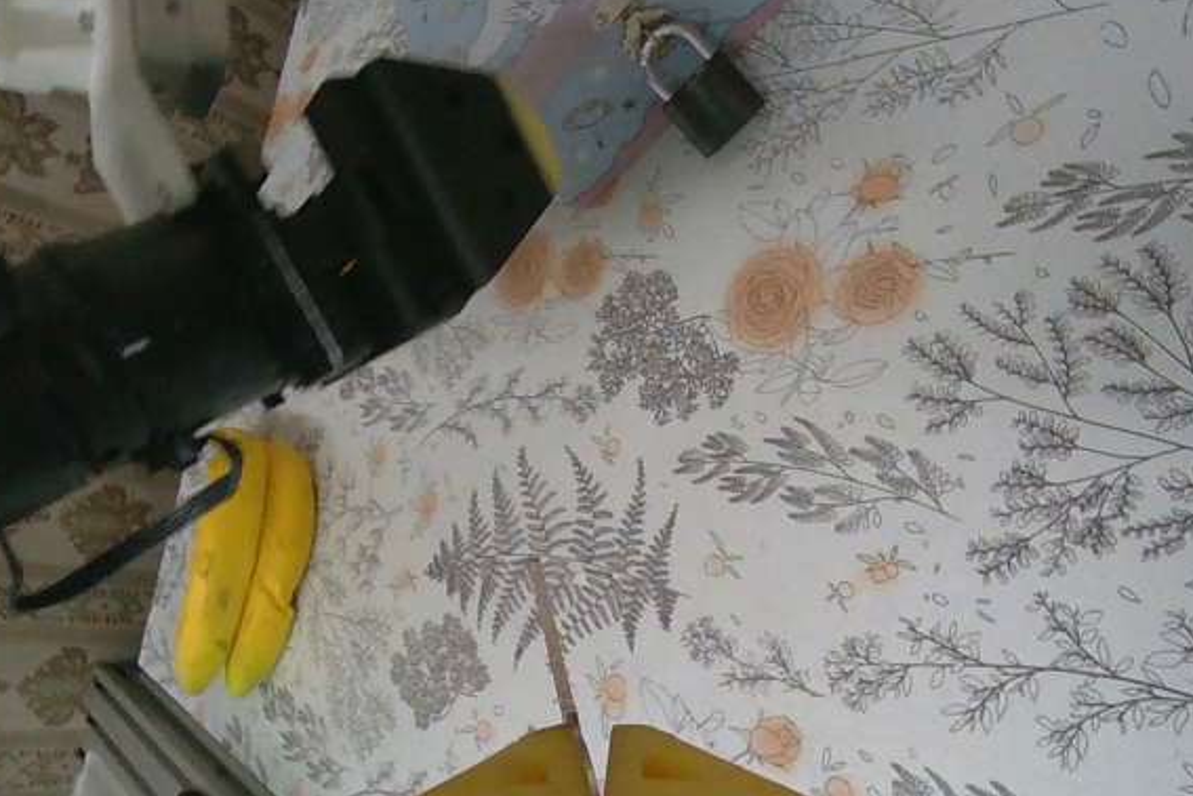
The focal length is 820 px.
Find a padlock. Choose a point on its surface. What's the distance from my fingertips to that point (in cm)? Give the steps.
Where the fingertips would meet: pixel (595, 773), depth ~ 9.3 cm
Padlock: pixel (716, 102), depth ~ 32.4 cm
Ahead = object depth - fingertip depth = 32.4 - 9.3 = 23.1 cm
Right of the fingertips ~ 5.1 cm
Down from the fingertips ~ -17.7 cm
Total distance = sqrt(ahead**2 + right**2 + down**2) = sqrt(23.1**2 + 5.1**2 + (-17.7)**2) = 29.5 cm
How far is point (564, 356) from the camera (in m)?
0.385
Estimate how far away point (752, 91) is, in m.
0.322
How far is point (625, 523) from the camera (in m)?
0.343
